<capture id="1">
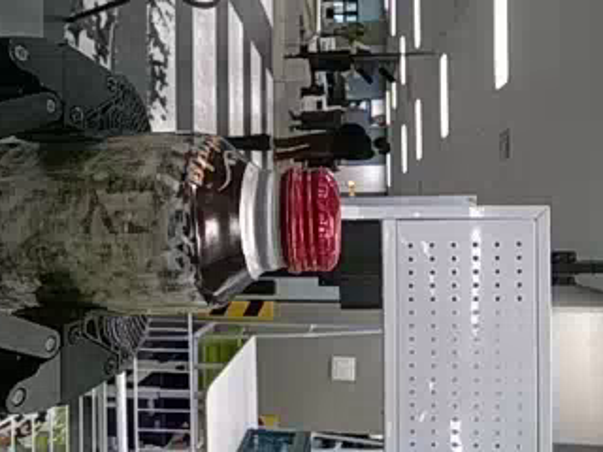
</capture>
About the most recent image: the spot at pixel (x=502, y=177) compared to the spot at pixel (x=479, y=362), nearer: the spot at pixel (x=479, y=362)
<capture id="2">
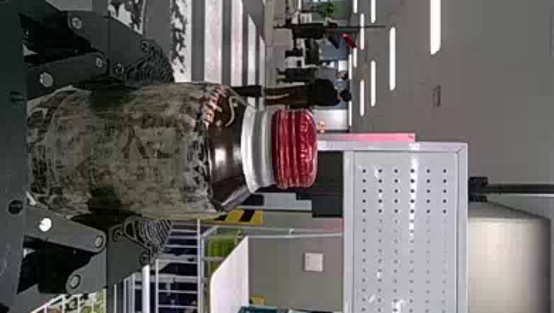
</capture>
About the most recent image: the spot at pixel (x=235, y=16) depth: 428 centimeters
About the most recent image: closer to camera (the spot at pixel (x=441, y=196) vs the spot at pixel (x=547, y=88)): the spot at pixel (x=441, y=196)
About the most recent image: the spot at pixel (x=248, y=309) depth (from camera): 162 centimeters
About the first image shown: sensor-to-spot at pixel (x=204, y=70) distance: 342 centimeters
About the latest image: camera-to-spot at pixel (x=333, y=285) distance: 214 centimeters
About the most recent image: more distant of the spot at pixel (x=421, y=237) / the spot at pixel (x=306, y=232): the spot at pixel (x=306, y=232)
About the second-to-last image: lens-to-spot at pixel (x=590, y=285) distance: 249 centimeters
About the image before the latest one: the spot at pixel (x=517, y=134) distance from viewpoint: 368 centimeters
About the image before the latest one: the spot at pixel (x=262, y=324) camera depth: 212 centimeters
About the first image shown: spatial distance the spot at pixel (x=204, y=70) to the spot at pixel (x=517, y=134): 282 centimeters
